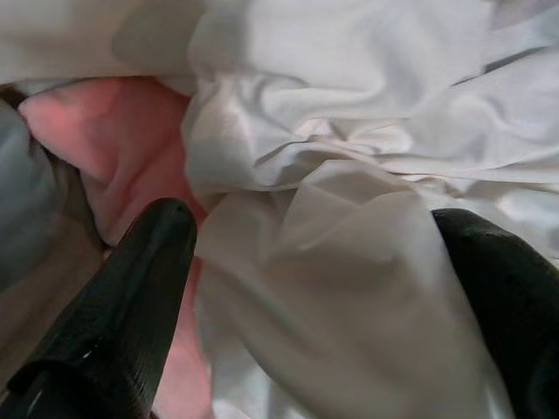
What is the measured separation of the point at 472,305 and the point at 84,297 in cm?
7.9

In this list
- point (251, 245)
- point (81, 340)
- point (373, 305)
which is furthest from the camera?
point (251, 245)

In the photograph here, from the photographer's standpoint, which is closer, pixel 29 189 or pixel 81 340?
pixel 81 340

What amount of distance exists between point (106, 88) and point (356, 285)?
13.0 cm

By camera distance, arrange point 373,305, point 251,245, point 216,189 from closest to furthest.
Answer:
point 373,305 < point 251,245 < point 216,189

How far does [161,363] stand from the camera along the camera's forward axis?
7.7 centimetres

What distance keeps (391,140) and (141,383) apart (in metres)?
0.10

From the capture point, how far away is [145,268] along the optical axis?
2.68 inches

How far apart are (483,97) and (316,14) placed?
6.3 centimetres

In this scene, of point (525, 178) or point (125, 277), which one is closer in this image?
point (125, 277)

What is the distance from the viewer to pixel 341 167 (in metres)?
0.11

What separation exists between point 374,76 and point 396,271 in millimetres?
50

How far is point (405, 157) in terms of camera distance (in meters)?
0.12

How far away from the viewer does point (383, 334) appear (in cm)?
7.1

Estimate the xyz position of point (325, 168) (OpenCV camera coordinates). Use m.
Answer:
(0.014, -0.011, 0.104)

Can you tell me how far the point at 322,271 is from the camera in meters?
0.09

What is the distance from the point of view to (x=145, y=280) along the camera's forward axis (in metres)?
0.07

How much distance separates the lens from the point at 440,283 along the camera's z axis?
74 mm

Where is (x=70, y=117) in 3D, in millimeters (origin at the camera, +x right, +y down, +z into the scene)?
(-83, -35, 139)

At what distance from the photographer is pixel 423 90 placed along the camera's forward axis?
9.4 centimetres

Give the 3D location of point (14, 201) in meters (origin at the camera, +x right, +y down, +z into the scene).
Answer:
(-0.104, -0.002, 0.138)

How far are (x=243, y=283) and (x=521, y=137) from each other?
10.3cm

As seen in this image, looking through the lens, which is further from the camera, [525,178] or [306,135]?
[525,178]
